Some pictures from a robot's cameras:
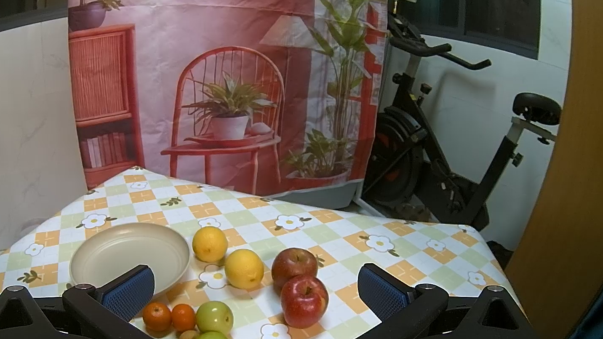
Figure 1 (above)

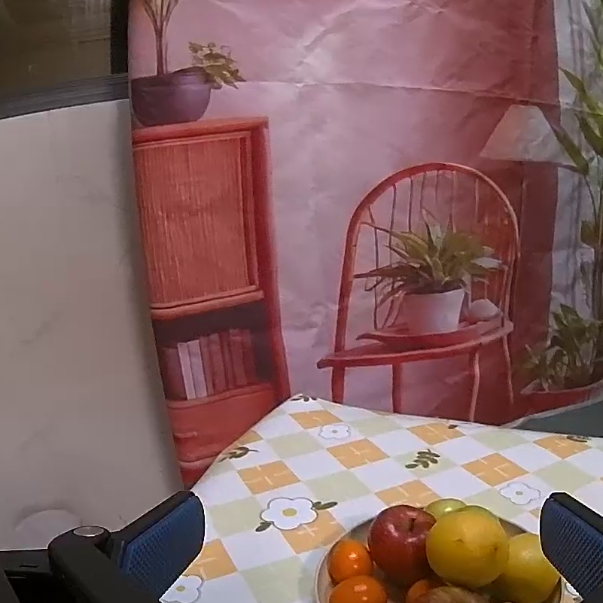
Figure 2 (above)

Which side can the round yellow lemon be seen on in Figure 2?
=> Right
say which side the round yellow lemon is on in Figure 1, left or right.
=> Left
